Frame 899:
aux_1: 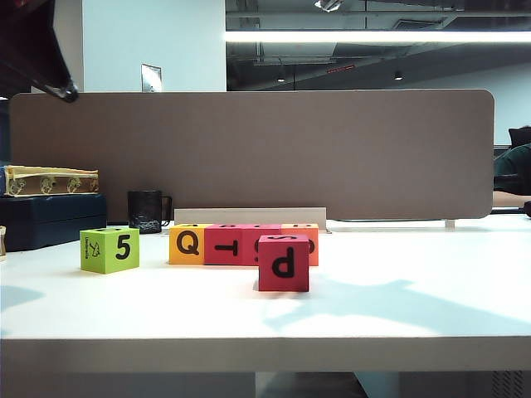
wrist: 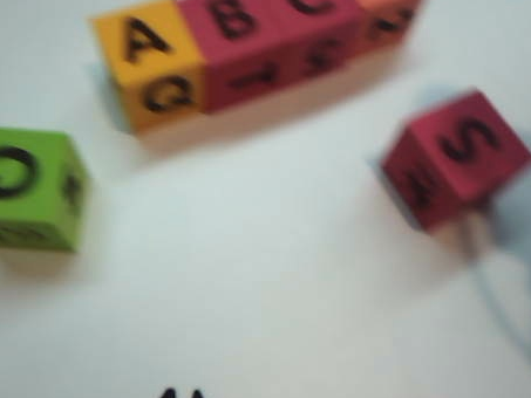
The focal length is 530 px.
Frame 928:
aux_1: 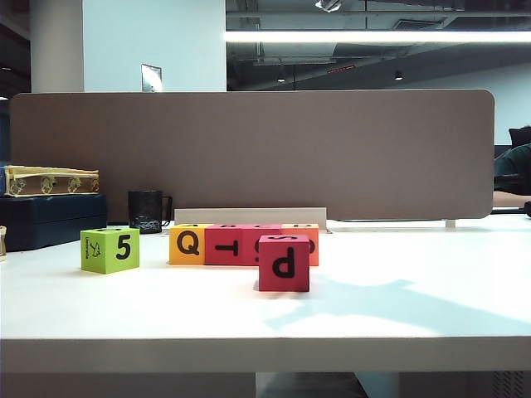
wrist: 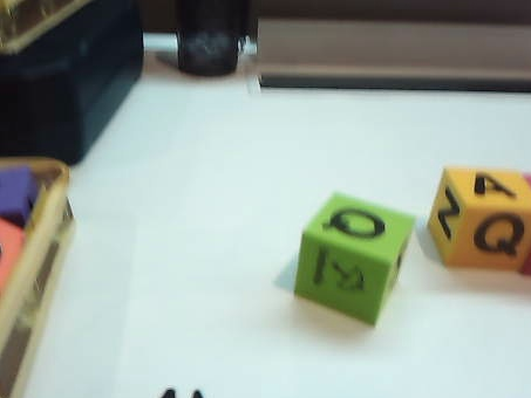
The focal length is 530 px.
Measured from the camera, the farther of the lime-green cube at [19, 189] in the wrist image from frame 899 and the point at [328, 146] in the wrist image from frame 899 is the point at [328, 146] in the wrist image from frame 899.
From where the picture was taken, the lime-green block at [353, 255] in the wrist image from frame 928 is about 29.2 cm away.
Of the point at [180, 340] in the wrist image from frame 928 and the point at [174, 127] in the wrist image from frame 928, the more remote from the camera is the point at [174, 127] in the wrist image from frame 928.
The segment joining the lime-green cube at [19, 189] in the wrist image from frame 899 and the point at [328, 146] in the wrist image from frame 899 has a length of 18.5 cm.
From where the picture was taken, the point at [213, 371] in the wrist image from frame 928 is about 27.5 cm away.
